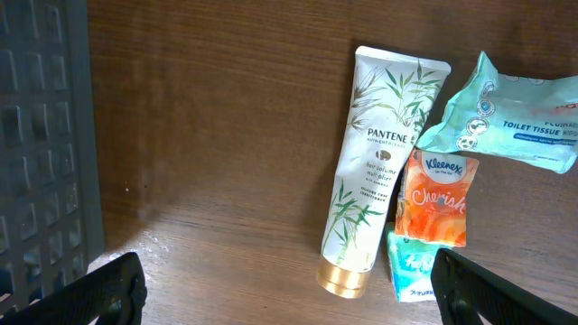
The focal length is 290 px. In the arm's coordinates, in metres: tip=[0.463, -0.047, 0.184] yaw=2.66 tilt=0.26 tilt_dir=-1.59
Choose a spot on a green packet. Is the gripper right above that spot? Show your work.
Green packet: at (510, 116)
Where the gripper would land: (313, 155)
Error right in the image ≈ 0.144 m
Error up in the image ≈ 0.042 m
Image right, in the arm's axes = (cos(yaw), sin(yaw)) = (cos(2.66), sin(2.66)) = (-0.886, 0.463)
Image up, in the arm's axes = (-sin(yaw), cos(yaw)) = (-0.463, -0.886)
Move = error right * image right + error up * image up = 0.144 * (-0.886, 0.463) + 0.042 * (-0.463, -0.886) = (-0.147, 0.029) m
Target = tip + move = (0.463, -0.047) + (-0.147, 0.029) = (0.316, -0.018) m
Distance to move = sqrt((-0.147)^2 + 0.029^2) = 0.150 m
Lined up (within 0.02 m)? 0.150 >= 0.02, so no
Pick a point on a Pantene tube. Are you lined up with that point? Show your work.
Pantene tube: at (398, 81)
Where the gripper would land: (313, 155)
Error right in the image ≈ 0.068 m
Error up in the image ≈ 0.067 m
Image right, in the arm's axes = (cos(yaw), sin(yaw)) = (cos(2.66), sin(2.66)) = (-0.886, 0.463)
Image up, in the arm's axes = (-sin(yaw), cos(yaw)) = (-0.463, -0.886)
Move = error right * image right + error up * image up = 0.068 * (-0.886, 0.463) + 0.067 * (-0.463, -0.886) = (-0.091, -0.028) m
Target = tip + move = (0.463, -0.047) + (-0.091, -0.028) = (0.372, -0.075) m
Distance to move = sqrt((-0.091)^2 + (-0.028)^2) = 0.095 m
Lined up (within 0.02 m)? 0.095 >= 0.02, so no
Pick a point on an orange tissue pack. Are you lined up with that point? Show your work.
Orange tissue pack: at (438, 176)
Where the gripper would land: (313, 155)
Error right in the image ≈ 0.104 m
Error up in the image ≈ -0.008 m
Image right, in the arm's axes = (cos(yaw), sin(yaw)) = (cos(2.66), sin(2.66)) = (-0.886, 0.463)
Image up, in the arm's axes = (-sin(yaw), cos(yaw)) = (-0.463, -0.886)
Move = error right * image right + error up * image up = 0.104 * (-0.886, 0.463) + (-0.008) * (-0.463, -0.886) = (-0.088, 0.055) m
Target = tip + move = (0.463, -0.047) + (-0.088, 0.055) = (0.375, 0.008) m
Distance to move = sqrt((-0.088)^2 + 0.055^2) = 0.104 m
Lined up (within 0.02 m)? 0.104 >= 0.02, so no
